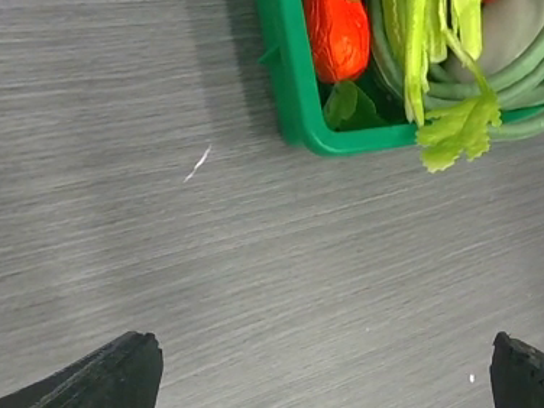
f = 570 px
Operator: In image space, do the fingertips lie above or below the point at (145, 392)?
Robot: The fingertips appear above the point at (145, 392) in the frame.
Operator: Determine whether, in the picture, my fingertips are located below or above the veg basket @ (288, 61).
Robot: The fingertips appear below the veg basket @ (288, 61) in the picture.
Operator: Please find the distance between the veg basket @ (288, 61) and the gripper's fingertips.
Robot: From the fingertips, the distance to the veg basket @ (288, 61) comes to 18.3 centimetres.
